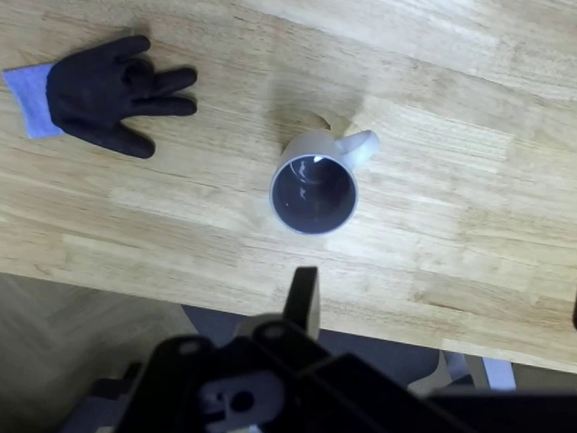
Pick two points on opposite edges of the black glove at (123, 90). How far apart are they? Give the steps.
Actual size ~ 10.9 cm
Endpoints: (88, 141), (144, 60)
Apparent size = sqrt((144 - 88)**2 + (141 - 60)**2) = 98 px
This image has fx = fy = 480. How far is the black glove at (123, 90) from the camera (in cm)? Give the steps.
Distance = focal length * actual size / apparent size = 480 * 10.9 / 98 = 53.4 cm
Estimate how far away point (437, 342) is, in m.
0.701
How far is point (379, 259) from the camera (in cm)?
63.6
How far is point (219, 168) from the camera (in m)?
0.566
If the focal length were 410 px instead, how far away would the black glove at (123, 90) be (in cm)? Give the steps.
Distance = focal length * actual size / apparent size = 410 * 10.9 / 98 = 45.6 cm
